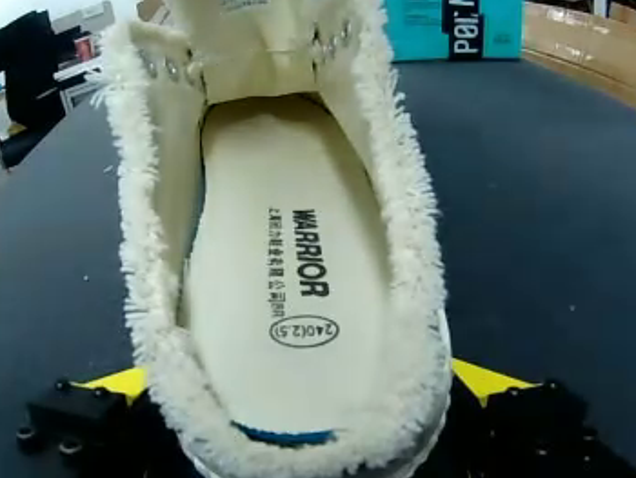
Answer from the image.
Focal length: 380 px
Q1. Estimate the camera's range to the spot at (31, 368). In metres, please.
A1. 0.117 m

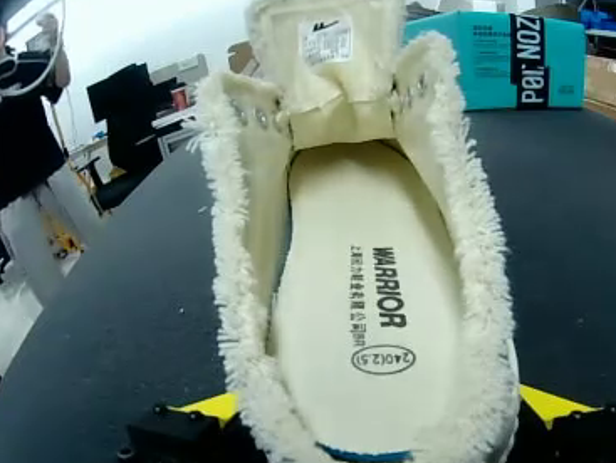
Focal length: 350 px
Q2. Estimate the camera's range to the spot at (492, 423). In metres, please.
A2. 0.055 m

